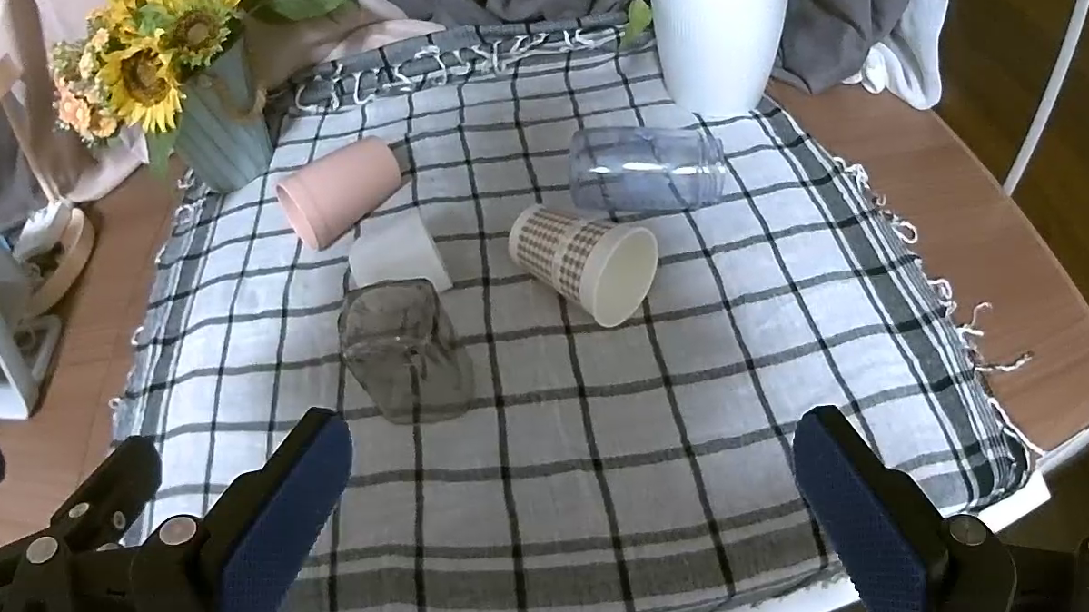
To push the pink cup at (338, 189) toward the patterned paper cup at (600, 266), which side of the pink cup at (338, 189) does my hand go on, left or right, from the camera's view?
Answer:
left
Suppose a light puff of air blows the pink cup at (338, 189) slightly toward the camera's left. Do the pink cup at (338, 189) and the patterned paper cup at (600, 266) end up closer together or further apart?
Answer:
further apart
